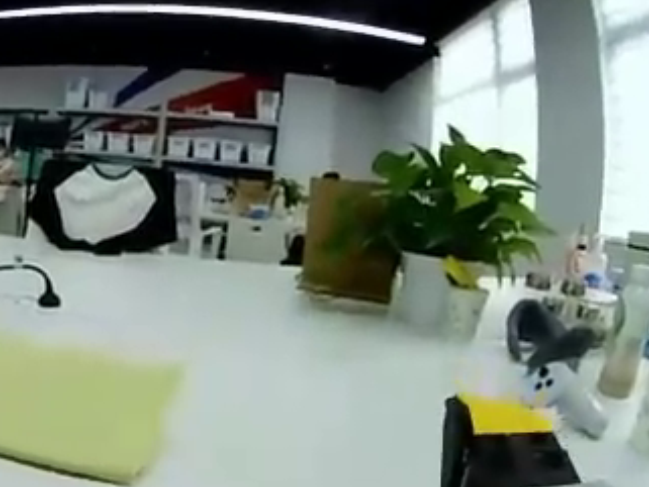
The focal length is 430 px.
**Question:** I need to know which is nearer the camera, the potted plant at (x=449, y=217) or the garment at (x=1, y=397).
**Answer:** the garment

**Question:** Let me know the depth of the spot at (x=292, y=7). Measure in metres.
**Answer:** 3.74 metres

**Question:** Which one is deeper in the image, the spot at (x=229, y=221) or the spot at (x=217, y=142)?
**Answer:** the spot at (x=217, y=142)

